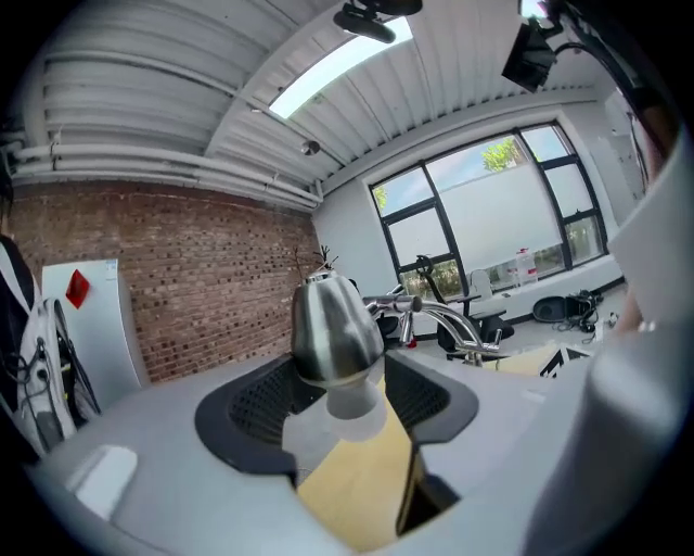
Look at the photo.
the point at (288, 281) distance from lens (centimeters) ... 220.3
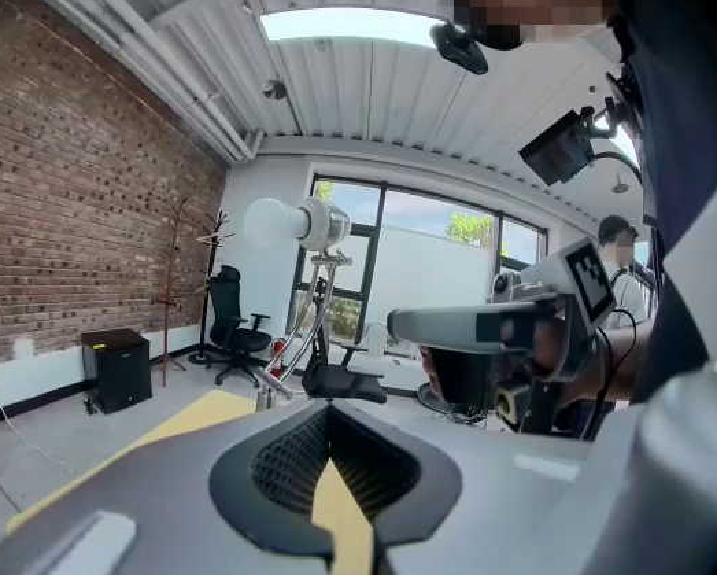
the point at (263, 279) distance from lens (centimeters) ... 230.2
